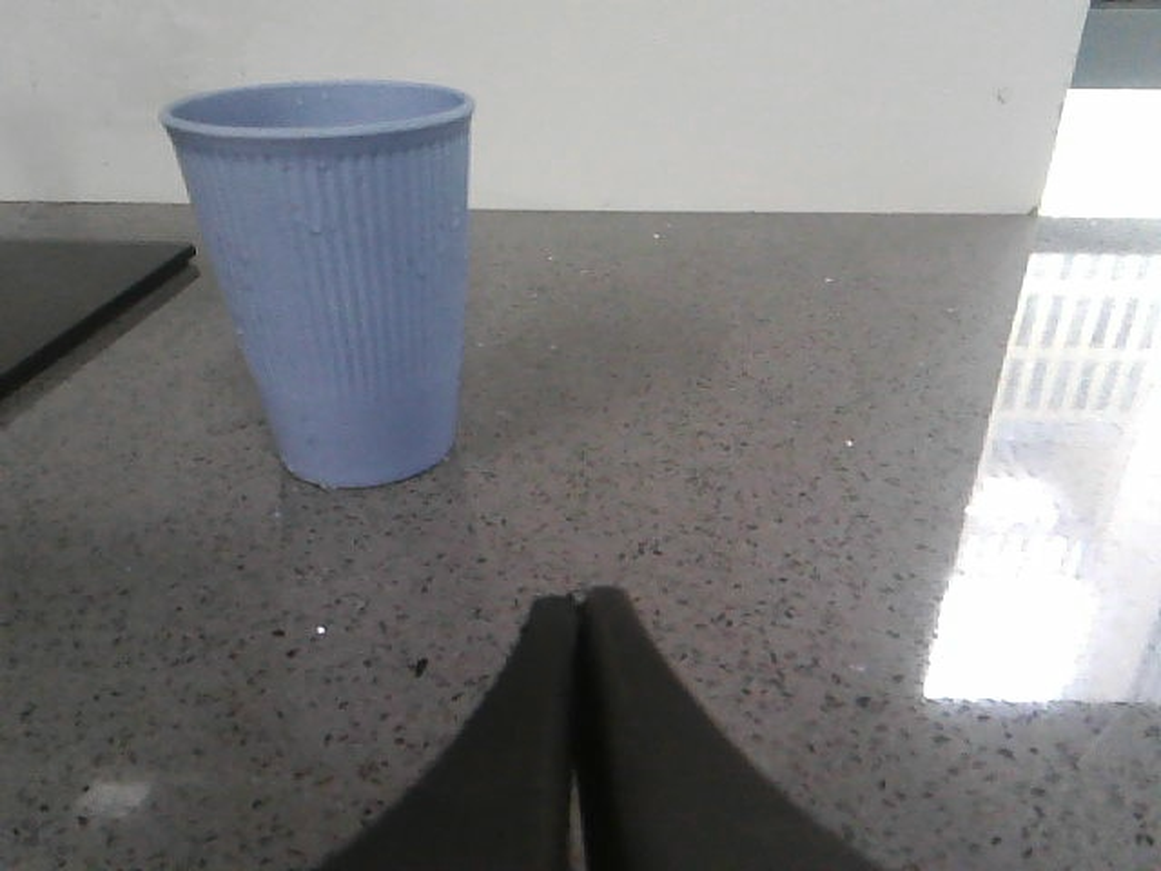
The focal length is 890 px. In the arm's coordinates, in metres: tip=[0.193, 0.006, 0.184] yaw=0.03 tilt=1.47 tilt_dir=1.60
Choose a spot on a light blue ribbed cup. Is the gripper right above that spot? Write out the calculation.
Light blue ribbed cup: at (332, 273)
Going straight down, the gripper lands: below the image
Error right in the image ≈ -0.064 m
Error up in the image ≈ 0.133 m
Image right, in the arm's axes = (cos(yaw), sin(yaw)) = (cos(0.03), sin(0.03)) = (1.000, 0.030)
Image up, in the arm's axes = (-sin(yaw), cos(yaw)) = (-0.030, 1.000)
Move = error right × image right + error up × image up = -0.064 × (1.000, 0.030) + 0.133 × (-0.030, 1.000) = (-0.068, 0.131) m
Goal = tip + move = (0.193, 0.006) + (-0.068, 0.131) = (0.125, 0.137) m
Length of the move = √((-0.068)² + 0.131²) = 0.148 m
Lined up (within 0.02 m)? 0.148 ≥ 0.02, so no
